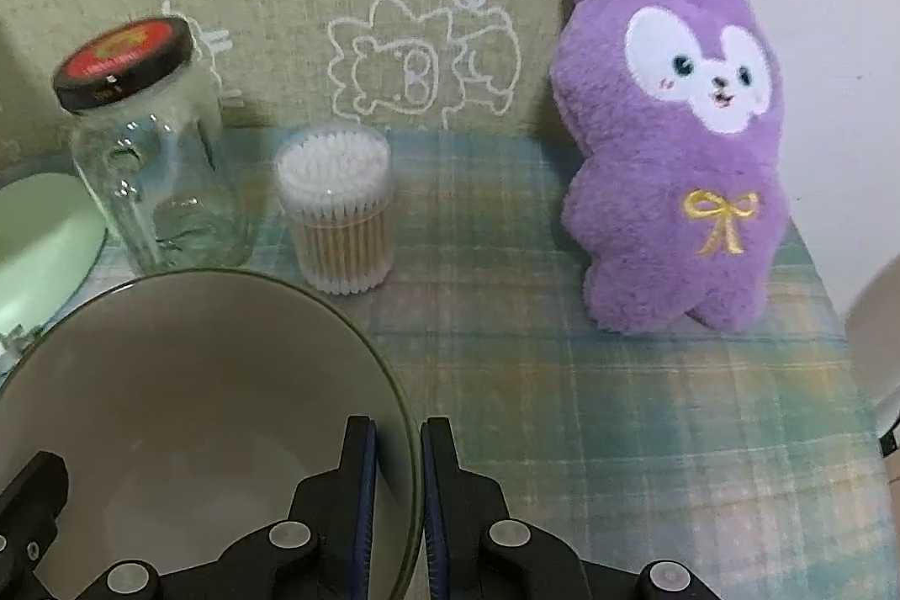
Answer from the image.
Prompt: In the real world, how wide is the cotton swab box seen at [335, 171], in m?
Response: 0.048 m

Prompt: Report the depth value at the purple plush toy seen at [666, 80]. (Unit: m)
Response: Estimated at 0.200 m.

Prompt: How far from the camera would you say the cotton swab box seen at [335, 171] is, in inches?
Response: Somewhere near 9.1 in.

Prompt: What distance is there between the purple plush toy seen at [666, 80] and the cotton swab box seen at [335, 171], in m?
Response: roughly 0.162 m

